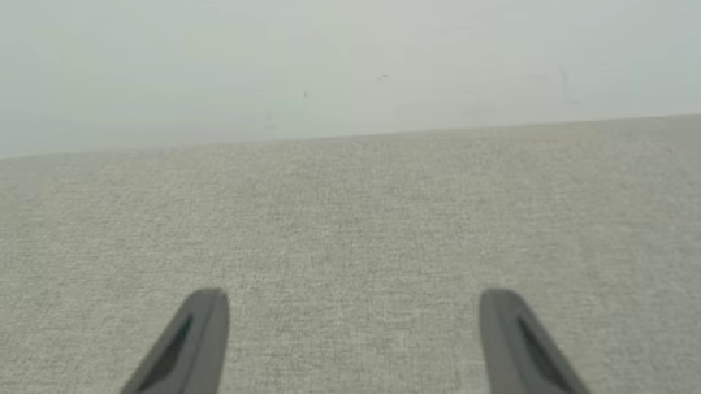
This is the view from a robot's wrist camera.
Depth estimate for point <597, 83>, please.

0.581 m

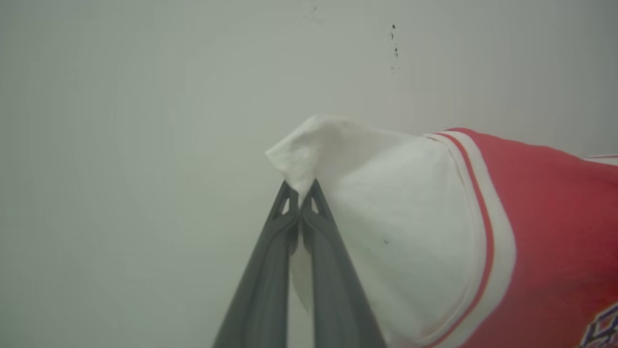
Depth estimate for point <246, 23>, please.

0.265 m

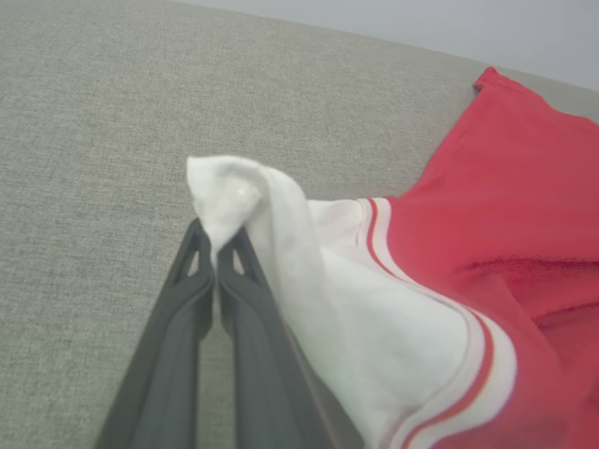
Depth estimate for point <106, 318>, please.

0.140 m

